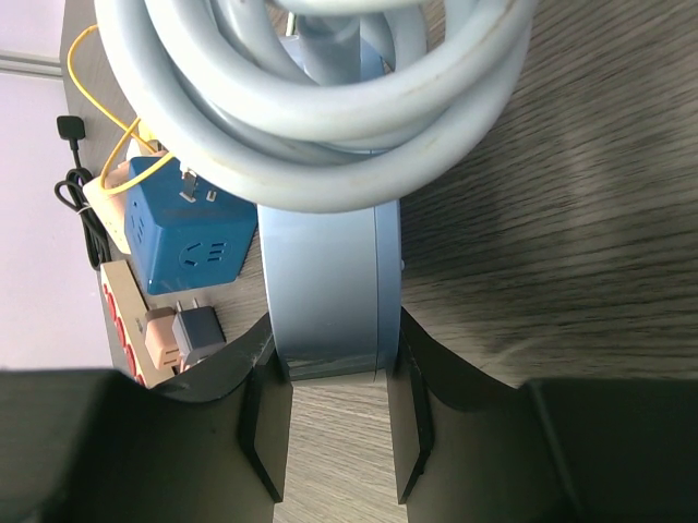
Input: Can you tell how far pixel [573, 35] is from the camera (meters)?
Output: Pixel [573, 35] sits about 0.108 meters away.
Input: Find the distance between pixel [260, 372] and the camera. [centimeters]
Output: Estimated at 8.5 centimeters.
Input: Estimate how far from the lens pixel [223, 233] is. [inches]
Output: Approximately 9.5 inches.
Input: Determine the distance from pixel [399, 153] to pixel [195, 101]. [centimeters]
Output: Roughly 2.9 centimeters.
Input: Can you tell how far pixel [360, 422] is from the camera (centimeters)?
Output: 20.1 centimeters from the camera.
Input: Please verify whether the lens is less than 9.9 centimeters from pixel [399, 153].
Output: Yes
